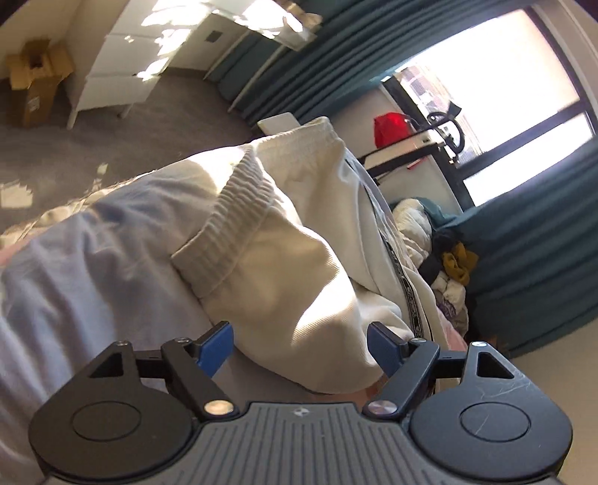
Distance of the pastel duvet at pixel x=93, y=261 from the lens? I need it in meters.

The depth of the pastel duvet at pixel x=93, y=261 is 0.17 metres.

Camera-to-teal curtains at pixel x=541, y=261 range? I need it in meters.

As far as I can tell, the teal curtains at pixel x=541, y=261 are 1.45 metres from the camera.

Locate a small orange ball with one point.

I can't see the small orange ball here.

